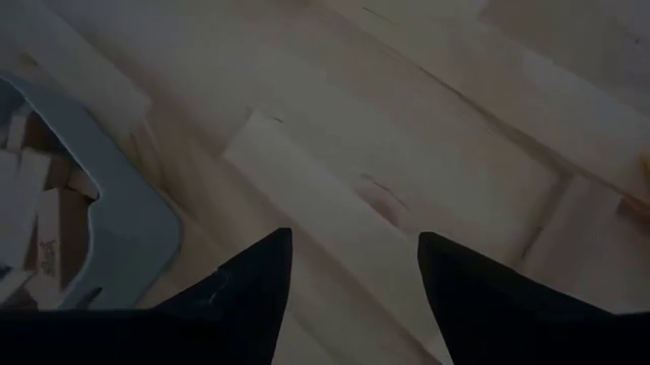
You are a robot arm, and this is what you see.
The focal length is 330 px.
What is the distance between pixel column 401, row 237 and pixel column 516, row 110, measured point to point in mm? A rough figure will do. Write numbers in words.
one hundred six millimetres
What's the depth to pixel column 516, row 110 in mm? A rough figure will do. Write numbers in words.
two hundred two millimetres
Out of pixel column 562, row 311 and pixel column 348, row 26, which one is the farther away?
pixel column 348, row 26
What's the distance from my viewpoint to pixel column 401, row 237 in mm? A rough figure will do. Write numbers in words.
two hundred ten millimetres
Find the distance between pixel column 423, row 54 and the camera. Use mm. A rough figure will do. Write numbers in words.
two hundred nineteen millimetres
